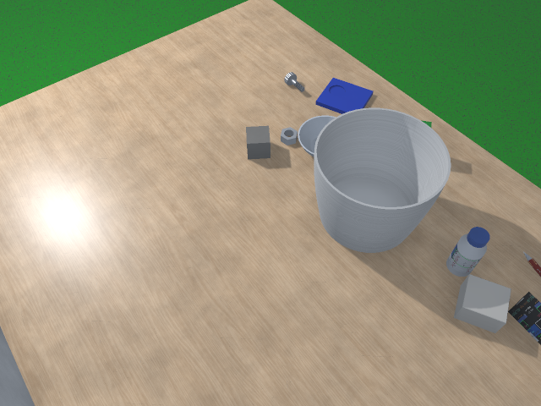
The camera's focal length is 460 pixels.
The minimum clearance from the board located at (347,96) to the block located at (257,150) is 151 mm.
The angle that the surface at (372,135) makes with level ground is 84 degrees.
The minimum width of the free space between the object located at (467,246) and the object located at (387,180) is 64 mm.
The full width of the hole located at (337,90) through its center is 37 mm.
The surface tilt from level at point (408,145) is 84 degrees.
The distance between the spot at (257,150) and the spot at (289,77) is 230 mm.
